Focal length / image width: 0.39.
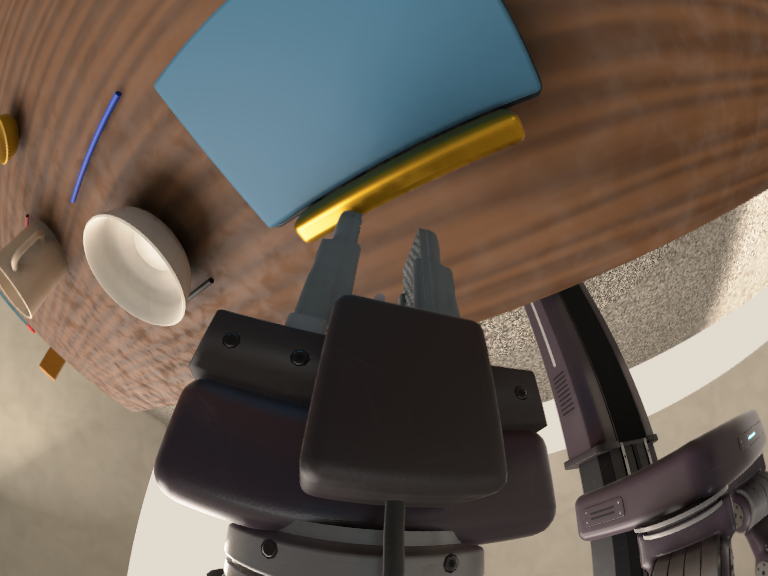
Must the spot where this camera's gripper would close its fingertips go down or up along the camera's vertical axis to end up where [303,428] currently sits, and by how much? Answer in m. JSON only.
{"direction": "down", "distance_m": 0.053}

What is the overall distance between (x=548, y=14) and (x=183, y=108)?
0.749 feet

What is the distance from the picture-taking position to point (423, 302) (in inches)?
4.27

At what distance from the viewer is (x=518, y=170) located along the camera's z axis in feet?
0.629

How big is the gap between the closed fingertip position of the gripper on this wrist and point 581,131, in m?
0.170

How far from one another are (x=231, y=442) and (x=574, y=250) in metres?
0.284

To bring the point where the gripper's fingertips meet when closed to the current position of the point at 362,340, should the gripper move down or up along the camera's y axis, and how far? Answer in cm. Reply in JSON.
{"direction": "down", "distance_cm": 3.3}

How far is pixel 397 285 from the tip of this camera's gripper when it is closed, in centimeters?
12.0

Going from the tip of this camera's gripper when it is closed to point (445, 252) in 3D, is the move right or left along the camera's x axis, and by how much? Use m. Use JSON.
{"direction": "right", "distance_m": 0.052}

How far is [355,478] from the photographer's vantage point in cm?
3.3

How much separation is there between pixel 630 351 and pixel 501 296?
2.267m

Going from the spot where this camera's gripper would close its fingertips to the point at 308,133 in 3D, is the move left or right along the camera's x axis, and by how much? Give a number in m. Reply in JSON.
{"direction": "left", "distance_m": 0.037}

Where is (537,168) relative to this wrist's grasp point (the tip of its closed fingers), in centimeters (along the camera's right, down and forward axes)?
(11.4, -6.4, 3.2)

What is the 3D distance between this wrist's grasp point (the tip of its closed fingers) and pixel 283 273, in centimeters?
14.9

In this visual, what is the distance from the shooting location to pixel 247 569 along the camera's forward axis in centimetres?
3.4

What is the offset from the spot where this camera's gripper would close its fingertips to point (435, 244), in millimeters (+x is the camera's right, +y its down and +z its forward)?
(24, 4, -17)

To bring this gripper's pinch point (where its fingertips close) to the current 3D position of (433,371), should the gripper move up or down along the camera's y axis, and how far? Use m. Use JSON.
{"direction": "down", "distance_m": 0.038}

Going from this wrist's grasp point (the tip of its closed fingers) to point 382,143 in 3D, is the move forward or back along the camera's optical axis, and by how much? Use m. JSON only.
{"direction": "back", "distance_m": 0.023}

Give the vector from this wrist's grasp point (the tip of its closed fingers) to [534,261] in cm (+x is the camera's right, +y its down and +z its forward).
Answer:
(13.6, 0.0, 8.9)

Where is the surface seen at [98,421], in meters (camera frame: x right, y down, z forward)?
(-4.188, 1.958, 2.600)
